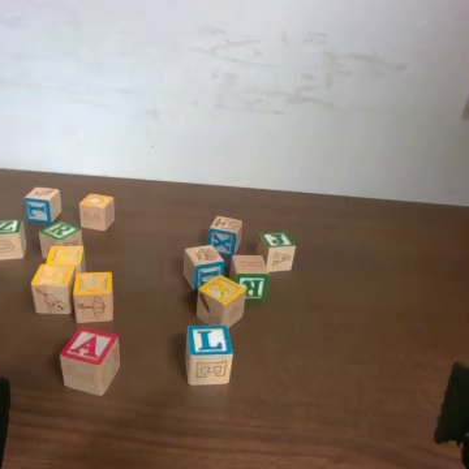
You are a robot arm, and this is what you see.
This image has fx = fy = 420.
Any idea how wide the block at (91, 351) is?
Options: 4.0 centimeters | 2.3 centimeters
4.0 centimeters

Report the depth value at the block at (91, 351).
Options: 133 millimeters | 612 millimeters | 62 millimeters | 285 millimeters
285 millimeters

